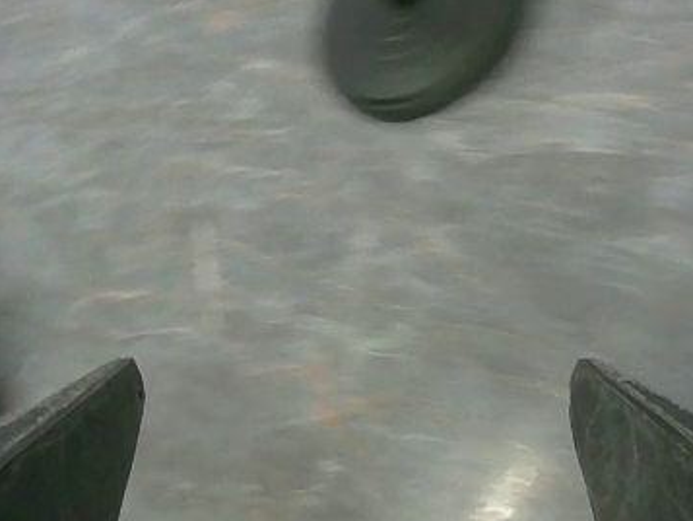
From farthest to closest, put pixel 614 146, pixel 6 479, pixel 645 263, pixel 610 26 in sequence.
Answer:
pixel 610 26
pixel 614 146
pixel 645 263
pixel 6 479

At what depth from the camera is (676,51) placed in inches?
11.96

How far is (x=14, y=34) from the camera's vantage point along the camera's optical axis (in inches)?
22.47

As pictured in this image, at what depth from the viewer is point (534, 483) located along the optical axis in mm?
271

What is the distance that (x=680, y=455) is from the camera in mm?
97

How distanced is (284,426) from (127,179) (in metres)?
0.19

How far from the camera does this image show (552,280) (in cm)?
29.5

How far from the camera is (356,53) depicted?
368mm

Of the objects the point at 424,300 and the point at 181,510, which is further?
the point at 181,510

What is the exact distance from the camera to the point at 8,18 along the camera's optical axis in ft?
1.92

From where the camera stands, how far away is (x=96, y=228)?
1.456ft

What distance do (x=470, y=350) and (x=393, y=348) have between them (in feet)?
0.11

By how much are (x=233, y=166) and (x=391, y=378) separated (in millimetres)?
155

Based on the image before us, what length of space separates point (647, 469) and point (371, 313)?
0.23m

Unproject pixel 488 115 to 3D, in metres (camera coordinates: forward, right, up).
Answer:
(0.337, 0.063, 0.064)

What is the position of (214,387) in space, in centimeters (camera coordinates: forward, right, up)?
(35.9, -6.2, -6.0)

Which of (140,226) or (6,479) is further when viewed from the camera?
(140,226)

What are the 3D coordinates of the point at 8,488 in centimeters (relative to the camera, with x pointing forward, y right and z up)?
(9.5, -4.2, -2.9)

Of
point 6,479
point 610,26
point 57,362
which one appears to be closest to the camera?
point 6,479

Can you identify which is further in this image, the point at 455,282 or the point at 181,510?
the point at 181,510

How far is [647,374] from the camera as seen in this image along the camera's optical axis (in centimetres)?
26.5

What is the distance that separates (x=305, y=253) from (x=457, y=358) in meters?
0.10

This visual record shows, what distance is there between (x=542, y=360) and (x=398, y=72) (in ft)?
0.49
